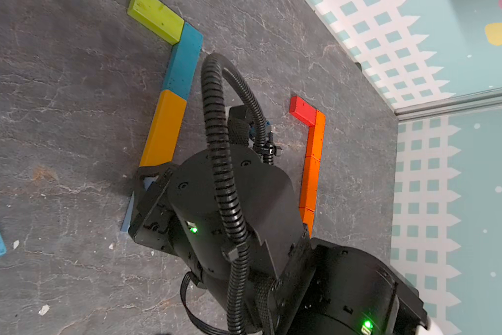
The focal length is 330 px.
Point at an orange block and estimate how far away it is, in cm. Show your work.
Location: (316, 131)
Edge pixels: (313, 158), (319, 110)
Apparent size = √((319 - 313)² + (158 - 110)²) = 48 px
True size ≈ 8.7 cm
Depth = focal length × true size / apparent size = 330 × 8.7 / 48 = 59.8 cm
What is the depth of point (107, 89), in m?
0.345
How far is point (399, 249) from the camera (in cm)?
90.4
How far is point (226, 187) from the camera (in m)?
0.155
